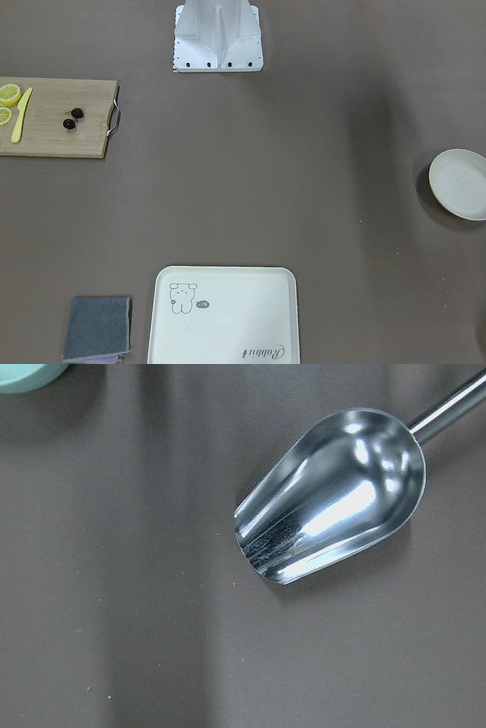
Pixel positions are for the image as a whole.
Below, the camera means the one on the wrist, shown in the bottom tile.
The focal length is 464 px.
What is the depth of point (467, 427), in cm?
36.3
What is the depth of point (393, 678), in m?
0.373
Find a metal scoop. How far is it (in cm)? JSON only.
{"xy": [336, 495], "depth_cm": 34.7}
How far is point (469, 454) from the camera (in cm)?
36.3
